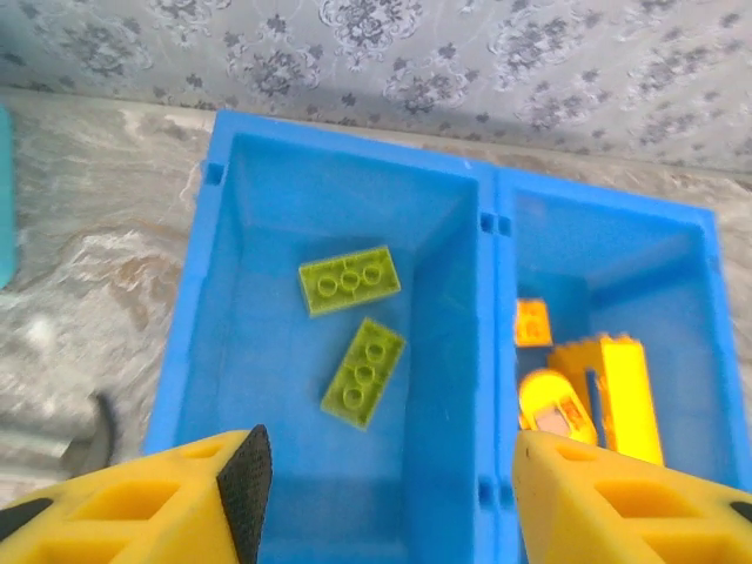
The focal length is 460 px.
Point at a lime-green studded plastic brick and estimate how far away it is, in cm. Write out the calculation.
Pixel: (356, 388)
Opposite edges: (342, 417), (387, 328)
Size in pixels = sqrt((387 - 342)**2 + (417 - 328)**2) = 100 px
Actual size ~ 6.5 cm
Depth = focal length * actual size / size in pixels = 460 * 6.5 / 100 = 29.9 cm
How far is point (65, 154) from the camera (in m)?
0.316
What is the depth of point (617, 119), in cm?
40.0
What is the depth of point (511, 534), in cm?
20.5
